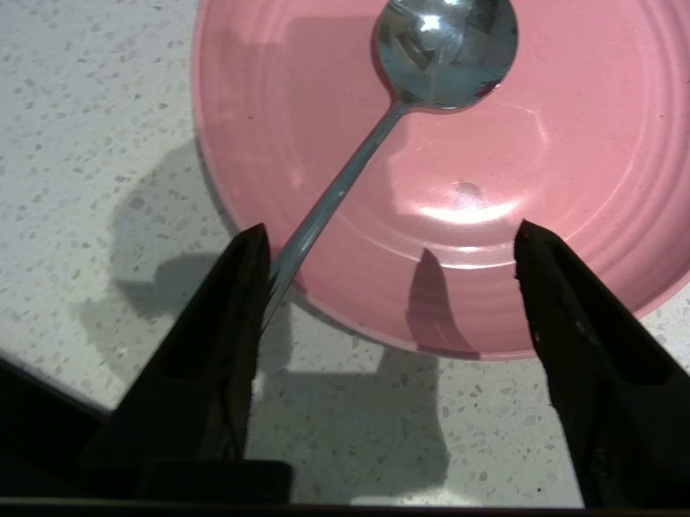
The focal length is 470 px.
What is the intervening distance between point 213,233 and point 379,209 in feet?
0.202

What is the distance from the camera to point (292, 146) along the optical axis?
16.0 cm

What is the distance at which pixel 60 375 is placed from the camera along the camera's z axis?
0.166 meters

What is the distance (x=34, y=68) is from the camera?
0.175m

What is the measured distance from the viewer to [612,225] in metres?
0.166

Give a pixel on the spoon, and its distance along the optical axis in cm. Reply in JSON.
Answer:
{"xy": [415, 72], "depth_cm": 15.8}

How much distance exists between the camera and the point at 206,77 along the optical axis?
0.140 m

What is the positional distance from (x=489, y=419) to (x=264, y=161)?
4.67 inches

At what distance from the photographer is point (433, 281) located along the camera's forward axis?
0.527ft

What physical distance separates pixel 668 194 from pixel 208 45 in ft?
0.536

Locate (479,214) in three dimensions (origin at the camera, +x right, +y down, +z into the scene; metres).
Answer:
(0.047, -0.016, 0.167)

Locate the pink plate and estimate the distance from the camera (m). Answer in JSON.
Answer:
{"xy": [604, 179], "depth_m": 0.168}

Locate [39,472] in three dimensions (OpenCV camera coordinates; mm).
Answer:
(-107, 75, 159)

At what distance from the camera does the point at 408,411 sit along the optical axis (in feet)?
0.551

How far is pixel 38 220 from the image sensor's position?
0.171m
